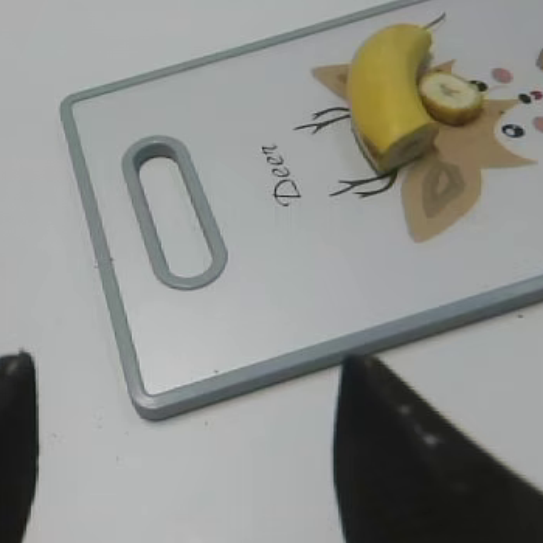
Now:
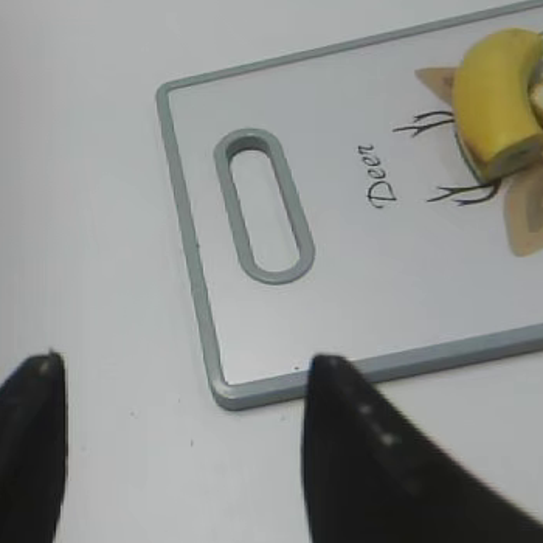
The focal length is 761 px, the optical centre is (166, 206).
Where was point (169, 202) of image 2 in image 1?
[80, 215]
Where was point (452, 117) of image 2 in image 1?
[348, 112]
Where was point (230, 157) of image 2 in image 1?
[138, 166]
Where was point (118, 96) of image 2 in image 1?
[21, 112]
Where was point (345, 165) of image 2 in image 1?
[250, 165]
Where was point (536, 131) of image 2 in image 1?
[426, 120]
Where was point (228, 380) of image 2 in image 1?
[149, 391]
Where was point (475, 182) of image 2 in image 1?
[373, 173]
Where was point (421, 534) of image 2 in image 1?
on the gripper
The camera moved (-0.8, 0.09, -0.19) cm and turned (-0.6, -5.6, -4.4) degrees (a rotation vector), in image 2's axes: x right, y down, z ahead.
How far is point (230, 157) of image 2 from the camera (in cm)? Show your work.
Same point in image 1: (138, 166)
Lens distortion: small
With the camera's turn undone = (138, 166) rotated by (0.6, 5.6, 4.4) degrees = (216, 159)
Parallax in x = 216 - 230 = -14 px
Pixels from centre = 216 - 166 = 50 px
Depth = (focal length * move right - pixels from centre * move ahead) / parallax = (761 * (-0.8) - 50 * (-0.19)) / (-14) = (-608.8 - (-9.5)) / (-14) = -599.3 / (-14) = 42.8 cm
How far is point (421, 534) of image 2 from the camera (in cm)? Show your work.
Same point in image 1: it moves with the camera, so can't triangulate
Depth by eye ≈ 7.8 cm
